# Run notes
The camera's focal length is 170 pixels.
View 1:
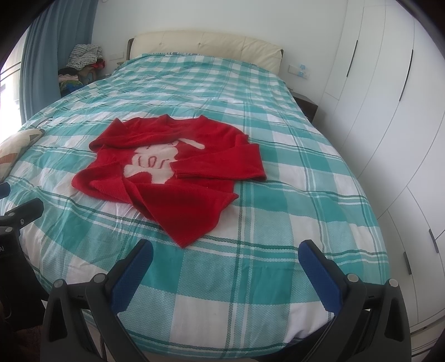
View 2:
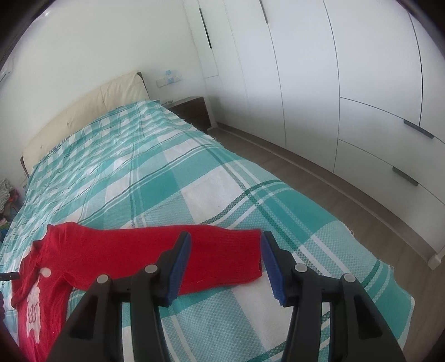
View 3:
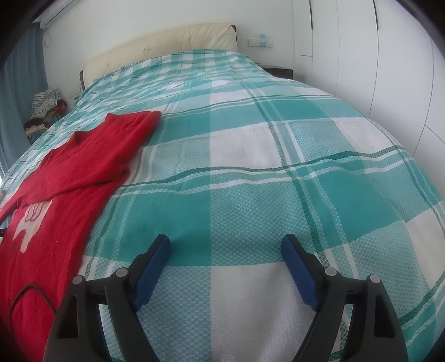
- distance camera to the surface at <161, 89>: 56.1 cm
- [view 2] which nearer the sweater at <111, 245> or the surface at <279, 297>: The surface at <279, 297>
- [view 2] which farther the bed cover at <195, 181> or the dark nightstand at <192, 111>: The dark nightstand
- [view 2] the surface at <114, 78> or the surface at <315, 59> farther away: The surface at <114, 78>
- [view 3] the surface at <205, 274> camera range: 9.4 cm
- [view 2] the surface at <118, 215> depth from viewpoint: 27.9 cm
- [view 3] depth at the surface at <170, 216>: 12.8 cm
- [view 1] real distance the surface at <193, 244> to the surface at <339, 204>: 36.7 cm
